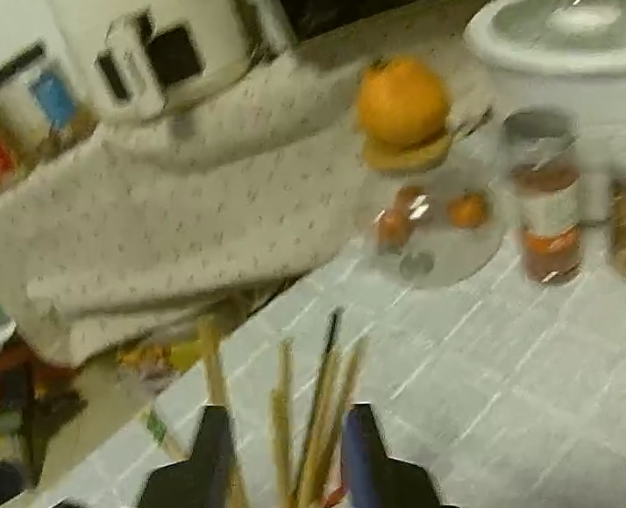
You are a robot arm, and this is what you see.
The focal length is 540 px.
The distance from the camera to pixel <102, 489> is 43.9 centimetres.
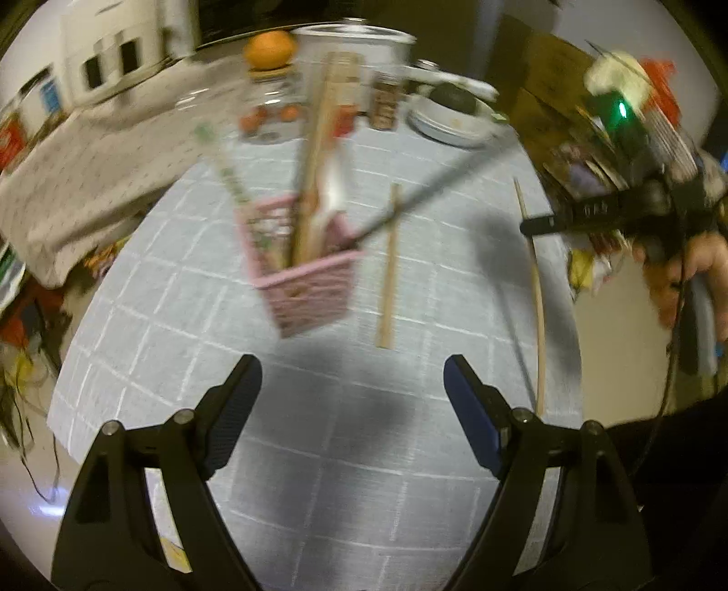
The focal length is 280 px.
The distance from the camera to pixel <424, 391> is 23.0 centimetres.
